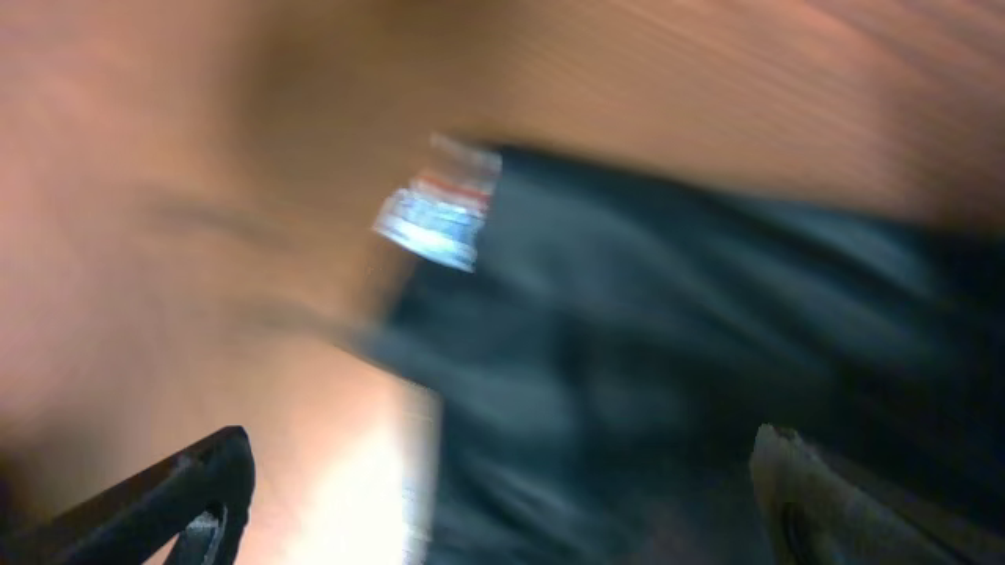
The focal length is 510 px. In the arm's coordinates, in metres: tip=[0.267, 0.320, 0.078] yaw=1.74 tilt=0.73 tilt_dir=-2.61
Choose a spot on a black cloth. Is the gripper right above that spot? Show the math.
Black cloth: pixel (676, 314)
Going straight down, the gripper lands at: (575, 441)
Offset right in the image ≈ 0.036 m
Offset up in the image ≈ 0.042 m
Image right, in the arm's axes = (cos(yaw), sin(yaw)) = (cos(1.74), sin(1.74)) = (-0.168, 0.986)
Image up, in the arm's axes = (-sin(yaw), cos(yaw)) = (-0.986, -0.168)
Move = offset right · image right + offset up · image up = 0.036 · (-0.168, 0.986) + 0.042 · (-0.986, -0.168) = (-0.047, 0.028) m
Goal = tip + move = (0.267, 0.320) + (-0.047, 0.028) = (0.220, 0.348) m
Length of the move = √((-0.047)² + 0.028²) = 0.055 m
Lined up (within 0.02 m)? 0.055 ≥ 0.02, so no
